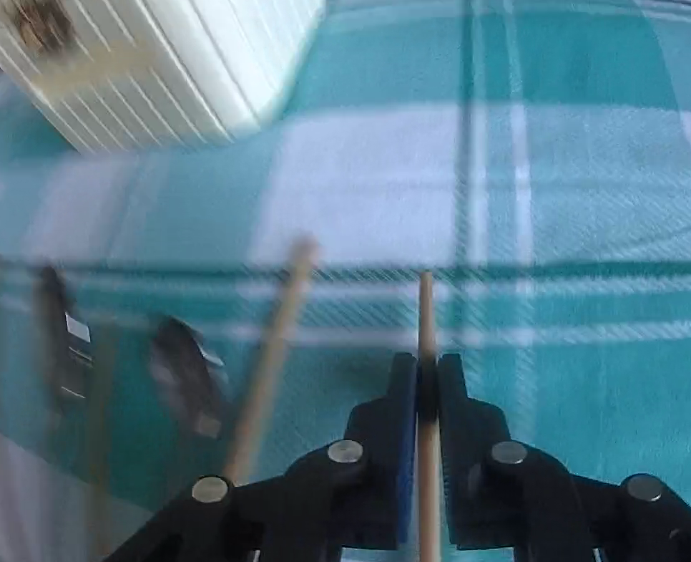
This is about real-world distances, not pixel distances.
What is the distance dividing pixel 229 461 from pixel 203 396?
0.076 feet

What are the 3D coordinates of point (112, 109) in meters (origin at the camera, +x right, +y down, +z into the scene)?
(-0.120, -0.081, 0.185)

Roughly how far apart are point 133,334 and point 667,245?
0.206 m

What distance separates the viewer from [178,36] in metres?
0.141

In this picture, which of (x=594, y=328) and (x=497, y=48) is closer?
(x=594, y=328)

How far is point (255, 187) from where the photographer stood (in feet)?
0.583

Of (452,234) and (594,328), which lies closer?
(594,328)

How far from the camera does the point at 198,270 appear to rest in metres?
0.170

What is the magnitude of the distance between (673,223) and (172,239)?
19.8cm

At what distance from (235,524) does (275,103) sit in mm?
178

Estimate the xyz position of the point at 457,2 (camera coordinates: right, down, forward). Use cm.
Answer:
(5.5, -14.9, 19.6)

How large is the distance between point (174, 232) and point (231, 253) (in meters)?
0.034

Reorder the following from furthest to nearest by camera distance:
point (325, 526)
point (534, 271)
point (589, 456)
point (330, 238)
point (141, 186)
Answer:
1. point (141, 186)
2. point (330, 238)
3. point (534, 271)
4. point (589, 456)
5. point (325, 526)

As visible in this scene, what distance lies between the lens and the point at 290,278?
0.513 feet

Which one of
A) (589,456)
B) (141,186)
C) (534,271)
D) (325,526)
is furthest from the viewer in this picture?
(141,186)

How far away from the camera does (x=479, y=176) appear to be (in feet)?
0.497

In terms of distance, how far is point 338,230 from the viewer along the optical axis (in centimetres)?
15.9

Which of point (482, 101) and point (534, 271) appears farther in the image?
point (482, 101)

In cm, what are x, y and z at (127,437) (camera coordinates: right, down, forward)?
(-8.8, 6.2, 15.1)

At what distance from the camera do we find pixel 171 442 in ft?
0.476

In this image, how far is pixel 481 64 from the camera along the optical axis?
0.173 m

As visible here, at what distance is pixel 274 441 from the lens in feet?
0.445

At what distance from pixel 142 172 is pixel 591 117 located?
0.211 m
